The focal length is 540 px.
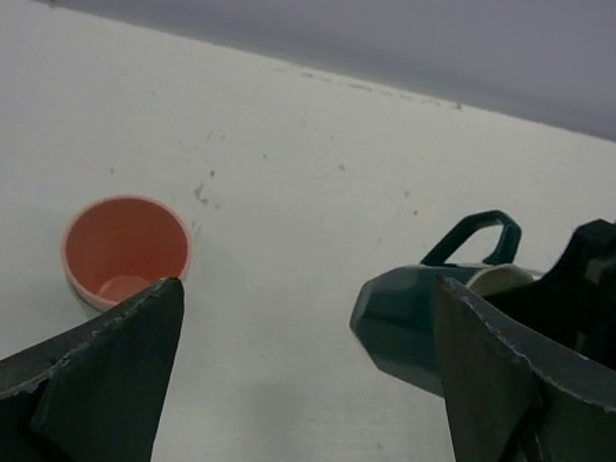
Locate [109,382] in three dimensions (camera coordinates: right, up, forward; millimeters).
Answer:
(-39, -29, 106)

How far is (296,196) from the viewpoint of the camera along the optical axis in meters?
0.639

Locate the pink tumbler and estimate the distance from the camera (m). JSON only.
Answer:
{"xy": [127, 251], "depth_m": 0.464}

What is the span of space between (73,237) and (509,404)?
1.154ft

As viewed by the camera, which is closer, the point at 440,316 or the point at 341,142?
the point at 440,316

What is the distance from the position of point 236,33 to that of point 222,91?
10.5 cm

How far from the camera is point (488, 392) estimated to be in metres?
0.104

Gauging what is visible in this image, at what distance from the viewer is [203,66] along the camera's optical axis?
69.2 centimetres

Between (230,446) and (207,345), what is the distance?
96mm

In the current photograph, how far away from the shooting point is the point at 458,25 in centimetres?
71.3

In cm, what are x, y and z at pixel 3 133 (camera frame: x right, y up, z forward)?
(-31.9, 10.3, 57.4)

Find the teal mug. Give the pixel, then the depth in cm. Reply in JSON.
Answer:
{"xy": [414, 316], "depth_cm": 30.4}

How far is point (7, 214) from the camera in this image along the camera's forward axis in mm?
534

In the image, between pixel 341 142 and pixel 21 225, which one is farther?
pixel 341 142

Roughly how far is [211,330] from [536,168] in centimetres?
53.2

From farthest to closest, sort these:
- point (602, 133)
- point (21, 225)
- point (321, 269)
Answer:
point (602, 133), point (321, 269), point (21, 225)

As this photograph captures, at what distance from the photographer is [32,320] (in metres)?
0.496

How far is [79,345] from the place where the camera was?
0.100 m

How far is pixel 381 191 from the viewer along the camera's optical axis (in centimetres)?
67.8
